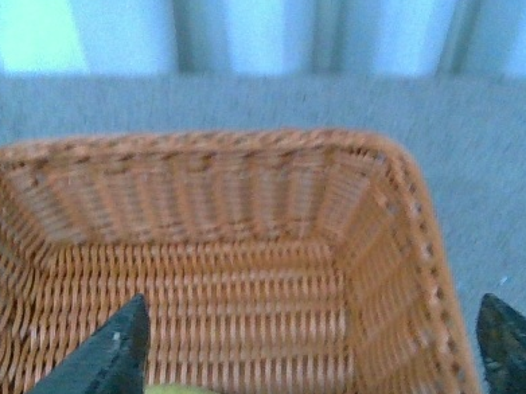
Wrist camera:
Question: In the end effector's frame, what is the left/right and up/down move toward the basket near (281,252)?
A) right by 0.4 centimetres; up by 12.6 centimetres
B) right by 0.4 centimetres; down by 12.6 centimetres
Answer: B)

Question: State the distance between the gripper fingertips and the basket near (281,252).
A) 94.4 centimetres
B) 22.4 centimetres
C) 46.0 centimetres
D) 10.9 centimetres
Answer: B)

